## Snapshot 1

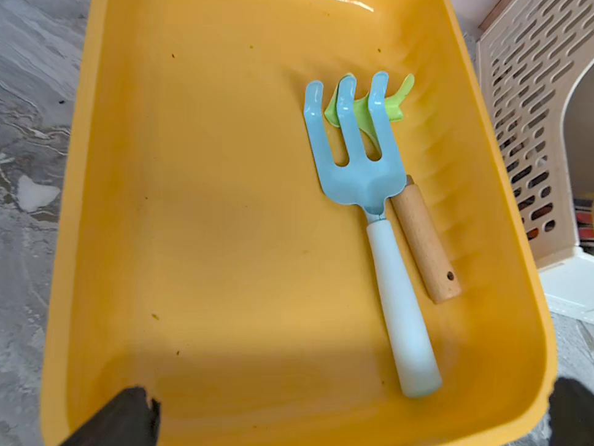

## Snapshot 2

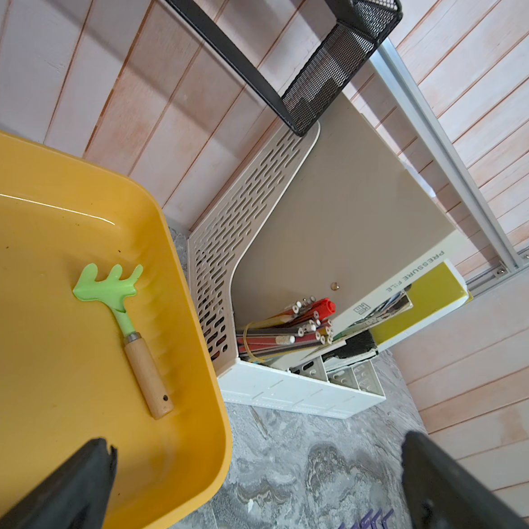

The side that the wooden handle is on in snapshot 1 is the right.
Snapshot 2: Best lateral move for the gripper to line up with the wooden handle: left.
